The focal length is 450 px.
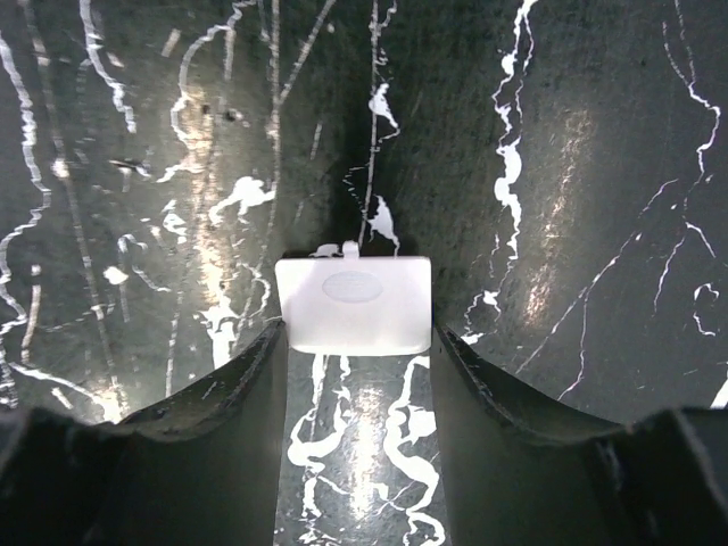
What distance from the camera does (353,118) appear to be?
124 mm

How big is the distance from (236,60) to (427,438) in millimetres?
150

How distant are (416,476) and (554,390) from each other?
0.227ft

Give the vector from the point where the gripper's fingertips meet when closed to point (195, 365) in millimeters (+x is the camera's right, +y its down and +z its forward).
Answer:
(-63, 13, 16)

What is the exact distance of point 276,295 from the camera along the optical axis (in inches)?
5.93

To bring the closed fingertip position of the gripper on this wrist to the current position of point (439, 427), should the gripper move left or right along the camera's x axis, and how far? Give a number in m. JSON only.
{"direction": "right", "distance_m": 0.022}

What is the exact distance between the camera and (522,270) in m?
0.145

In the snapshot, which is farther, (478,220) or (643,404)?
(643,404)

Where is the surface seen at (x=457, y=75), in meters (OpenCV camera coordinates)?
(0.024, -0.054, 0.119)

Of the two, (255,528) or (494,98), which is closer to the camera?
(255,528)

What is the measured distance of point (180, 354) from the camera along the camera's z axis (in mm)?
162

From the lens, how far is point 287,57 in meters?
0.117

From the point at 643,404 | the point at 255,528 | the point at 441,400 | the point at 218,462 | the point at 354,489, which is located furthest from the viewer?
the point at 354,489

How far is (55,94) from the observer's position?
0.399 ft

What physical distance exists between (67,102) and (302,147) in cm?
6.6

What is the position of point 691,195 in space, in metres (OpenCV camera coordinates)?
(0.097, -0.025, 0.133)

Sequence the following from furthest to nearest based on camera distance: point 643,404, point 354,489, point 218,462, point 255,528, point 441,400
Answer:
1. point 354,489
2. point 643,404
3. point 441,400
4. point 255,528
5. point 218,462

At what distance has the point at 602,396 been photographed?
170 millimetres

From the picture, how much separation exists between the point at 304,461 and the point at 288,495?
2.4 centimetres

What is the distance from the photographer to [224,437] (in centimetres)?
7.3

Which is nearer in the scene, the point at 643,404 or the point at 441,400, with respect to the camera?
the point at 441,400

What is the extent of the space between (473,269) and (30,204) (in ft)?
0.462

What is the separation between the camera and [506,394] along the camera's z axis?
87 mm

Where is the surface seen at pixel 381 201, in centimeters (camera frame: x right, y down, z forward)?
(0.4, -2.3, 13.5)

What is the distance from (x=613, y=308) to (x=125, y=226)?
0.536ft

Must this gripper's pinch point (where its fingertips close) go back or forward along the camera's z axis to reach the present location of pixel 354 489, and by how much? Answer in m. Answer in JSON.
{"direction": "forward", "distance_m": 0.047}

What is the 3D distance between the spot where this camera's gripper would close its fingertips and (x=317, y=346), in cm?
1.6
